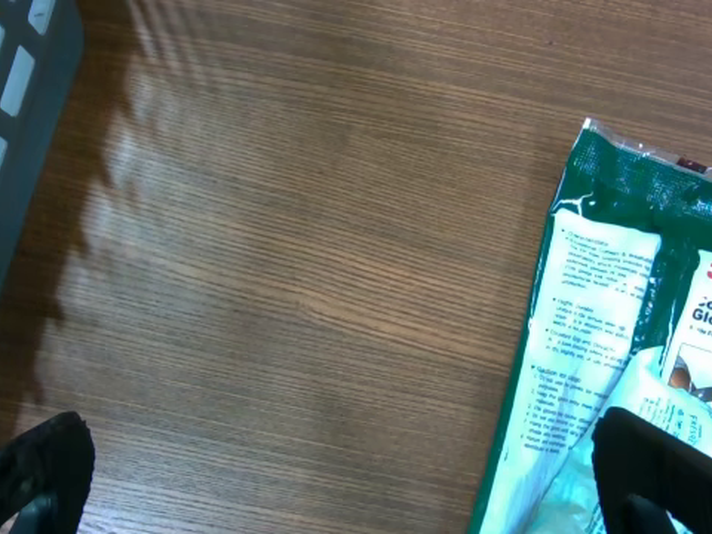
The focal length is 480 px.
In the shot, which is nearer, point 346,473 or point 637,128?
point 346,473

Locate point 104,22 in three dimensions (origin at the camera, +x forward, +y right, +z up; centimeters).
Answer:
(24.6, -13.1, 12.7)

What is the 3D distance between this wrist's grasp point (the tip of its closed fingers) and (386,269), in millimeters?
152

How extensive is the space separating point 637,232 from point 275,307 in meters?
0.18

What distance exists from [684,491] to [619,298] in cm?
18.2

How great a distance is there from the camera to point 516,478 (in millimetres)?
223

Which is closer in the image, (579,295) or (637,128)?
(579,295)

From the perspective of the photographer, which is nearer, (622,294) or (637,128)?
(622,294)

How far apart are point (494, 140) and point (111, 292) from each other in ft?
0.68

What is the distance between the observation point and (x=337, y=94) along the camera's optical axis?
24.9cm

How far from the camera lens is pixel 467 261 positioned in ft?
0.80

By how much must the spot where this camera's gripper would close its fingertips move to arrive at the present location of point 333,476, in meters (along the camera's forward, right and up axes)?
(0.138, -0.008, -0.068)

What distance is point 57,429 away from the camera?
81 mm

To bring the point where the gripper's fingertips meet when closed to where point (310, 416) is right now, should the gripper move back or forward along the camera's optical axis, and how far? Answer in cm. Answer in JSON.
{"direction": "forward", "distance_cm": 14.0}

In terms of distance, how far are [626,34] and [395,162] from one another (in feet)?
0.47

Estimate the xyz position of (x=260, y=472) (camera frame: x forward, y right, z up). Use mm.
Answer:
(232, -47, -100)

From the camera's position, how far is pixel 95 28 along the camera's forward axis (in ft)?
0.81

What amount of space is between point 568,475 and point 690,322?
0.09 metres

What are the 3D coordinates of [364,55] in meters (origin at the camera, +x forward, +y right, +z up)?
(0.251, 0.004, 0.110)

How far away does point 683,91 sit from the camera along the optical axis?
25.8cm

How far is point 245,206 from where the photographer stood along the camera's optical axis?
0.24 metres

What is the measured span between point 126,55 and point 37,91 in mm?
53

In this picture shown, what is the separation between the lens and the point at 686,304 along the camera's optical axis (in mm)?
234

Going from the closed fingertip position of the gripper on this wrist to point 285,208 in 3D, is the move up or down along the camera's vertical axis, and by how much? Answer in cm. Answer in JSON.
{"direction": "up", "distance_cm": 6.3}

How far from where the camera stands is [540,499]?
0.22 metres
